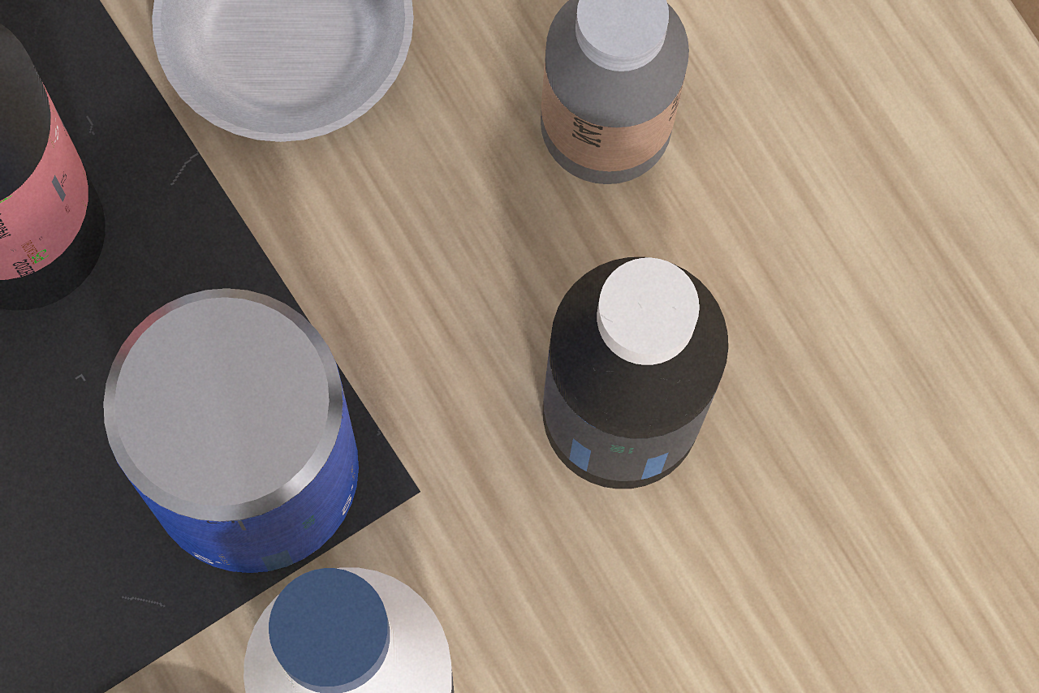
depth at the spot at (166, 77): 86.9 cm
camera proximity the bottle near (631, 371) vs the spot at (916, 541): the bottle near (631, 371)
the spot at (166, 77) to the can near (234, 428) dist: 18.0 cm
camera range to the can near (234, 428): 74.3 cm
